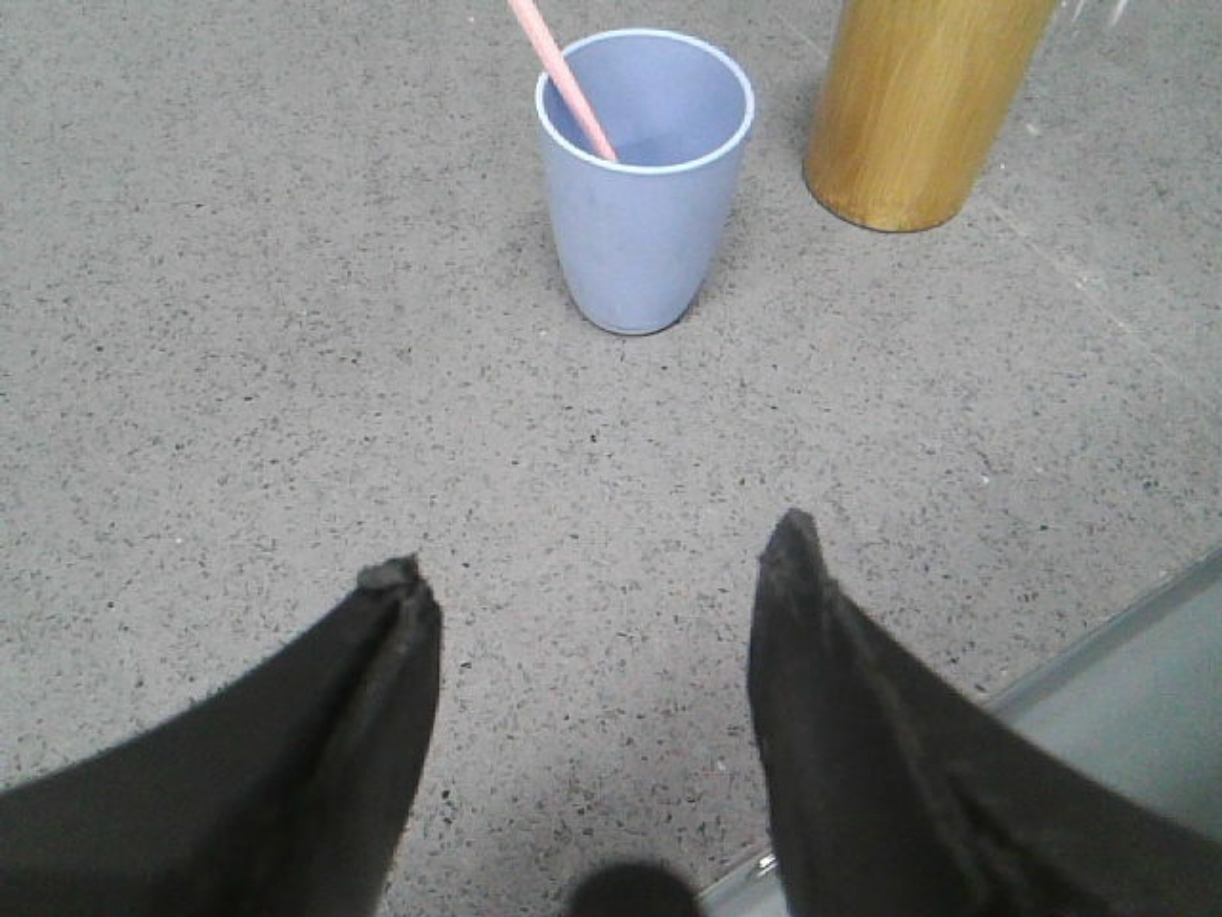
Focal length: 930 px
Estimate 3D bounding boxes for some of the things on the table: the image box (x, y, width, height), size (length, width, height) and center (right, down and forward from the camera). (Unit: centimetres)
- light blue cup: [537, 29, 217, 305], [7.6, 7.5, 10.7], [1.1, -10.1, 37.4] cm

